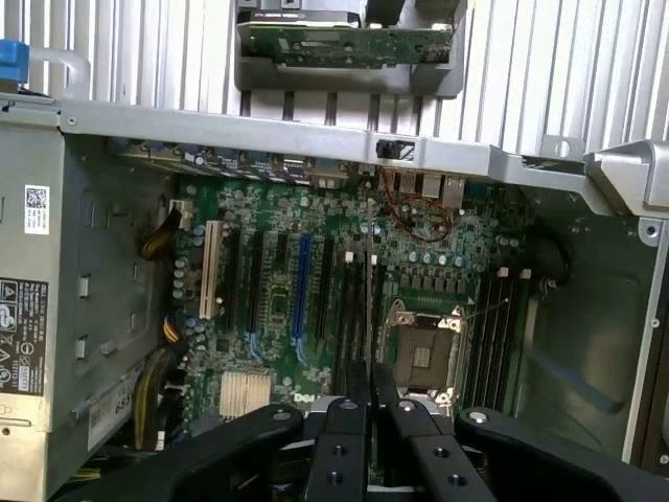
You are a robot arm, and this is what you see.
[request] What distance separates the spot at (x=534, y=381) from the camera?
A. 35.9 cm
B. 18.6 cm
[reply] A. 35.9 cm
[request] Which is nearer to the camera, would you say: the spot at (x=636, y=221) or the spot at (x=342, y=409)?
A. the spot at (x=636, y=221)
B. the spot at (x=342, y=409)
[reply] B. the spot at (x=342, y=409)
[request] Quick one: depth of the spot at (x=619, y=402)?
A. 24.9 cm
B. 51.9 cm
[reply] A. 24.9 cm
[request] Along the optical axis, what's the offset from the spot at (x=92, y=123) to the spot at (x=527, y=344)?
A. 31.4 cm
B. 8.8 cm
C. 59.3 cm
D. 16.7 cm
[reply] D. 16.7 cm
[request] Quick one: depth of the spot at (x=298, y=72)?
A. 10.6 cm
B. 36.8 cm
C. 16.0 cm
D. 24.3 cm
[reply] B. 36.8 cm
